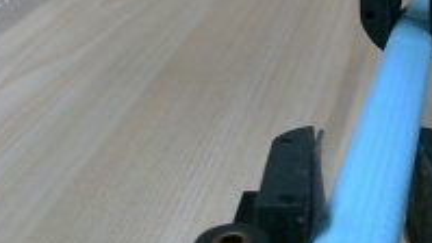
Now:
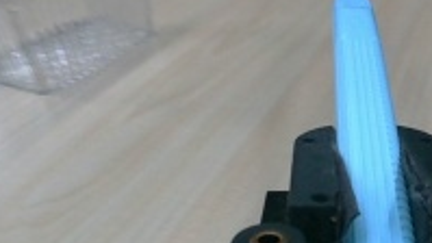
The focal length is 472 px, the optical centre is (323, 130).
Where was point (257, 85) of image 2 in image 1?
[152, 38]
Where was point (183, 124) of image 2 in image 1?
[66, 88]
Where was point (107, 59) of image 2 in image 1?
out of view
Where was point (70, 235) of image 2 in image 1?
out of view
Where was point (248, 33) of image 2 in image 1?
out of view
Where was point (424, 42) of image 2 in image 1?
out of view
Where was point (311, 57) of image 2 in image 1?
[214, 3]
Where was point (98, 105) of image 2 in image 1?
out of view
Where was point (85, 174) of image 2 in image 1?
out of view
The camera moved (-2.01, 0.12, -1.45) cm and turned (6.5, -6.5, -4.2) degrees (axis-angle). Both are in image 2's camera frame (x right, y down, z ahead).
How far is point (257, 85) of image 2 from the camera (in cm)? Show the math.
In image 1: (152, 38)
Lens distortion: small
With the camera's turn undone = (152, 38) rotated by (-6.5, 6.5, 4.2) degrees = (218, 85)
Disparity in x = 218 - 257 = -39 px
Pixels from centre = 218 - 323 = -105 px
Depth = (focal length * move right - pixels from centre * move ahead) / disparity = (472 * (-2.01) - (-105) * (-1.45)) / (-39) = (-948.72 - 152.25) / (-39) = -1100.97 / (-39) = 28.2 cm
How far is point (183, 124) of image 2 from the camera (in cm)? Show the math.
In image 1: (66, 88)
Lens distortion: small
With the camera's turn undone = (66, 88) rotated by (-6.5, 6.5, 4.2) degrees = (134, 127)
Disparity in x = 134 - 183 = -49 px
Pixels from centre = 134 - 323 = -189 px
Depth = (focal length * move right - pixels from centre * move ahead) / disparity = (472 * (-2.01) - (-189) * (-1.45)) / (-49) = (-948.72 - 274.05) / (-49) = -1222.77 / (-49) = 25.0 cm
